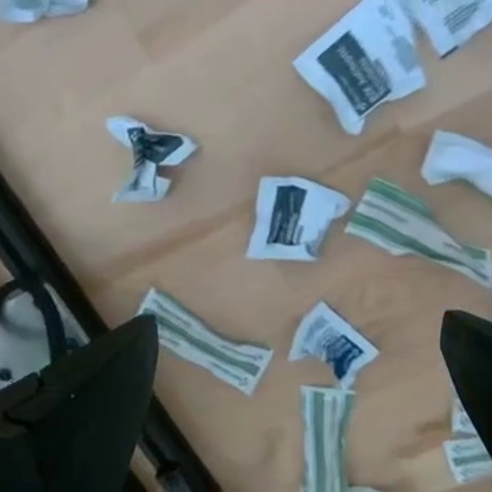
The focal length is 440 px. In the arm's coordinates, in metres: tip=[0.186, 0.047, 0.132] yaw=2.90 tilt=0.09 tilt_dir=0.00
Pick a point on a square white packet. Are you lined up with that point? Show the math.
Square white packet: at (293, 220)
Where the gripper would land: (298, 190)
Error right in the image: about -0.002 m
Error up in the image: about -0.017 m
Image right, in the arm's axes = (cos(yaw), sin(yaw)) = (cos(2.90), sin(2.90)) = (-0.971, 0.239)
Image up, in the arm's axes = (-sin(yaw), cos(yaw)) = (-0.239, -0.971)
Move = error right * image right + error up * image up = -0.002 * (-0.971, 0.239) + (-0.017) * (-0.239, -0.971) = (0.006, 0.016) m
New position = tip + move = (0.186, 0.047) + (0.006, 0.016) = (0.192, 0.063) m
Distance to move = sqrt(0.006^2 + 0.016^2) = 0.017 m
Lined up (within 0.02 m)? 0.017 < 0.02, so yes
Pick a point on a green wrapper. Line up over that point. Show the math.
Green wrapper: at (417, 237)
Where the gripper would land: (298, 190)
Error right in the image: about 0.066 m
Error up in the image: about -0.025 m
Image right, in the arm's axes = (cos(yaw), sin(yaw)) = (cos(2.90), sin(2.90)) = (-0.971, 0.239)
Image up, in the arm's axes = (-sin(yaw), cos(yaw)) = (-0.239, -0.971)
Move = error right * image right + error up * image up = 0.066 * (-0.971, 0.239) + (-0.025) * (-0.239, -0.971) = (-0.058, 0.040) m
New position = tip + move = (0.186, 0.047) + (-0.058, 0.040) = (0.128, 0.087) m
Distance to move = sqrt((-0.058)^2 + 0.040^2) = 0.070 m
Lined up to begin with (within 0.02 m)? 0.070 >= 0.02, so no
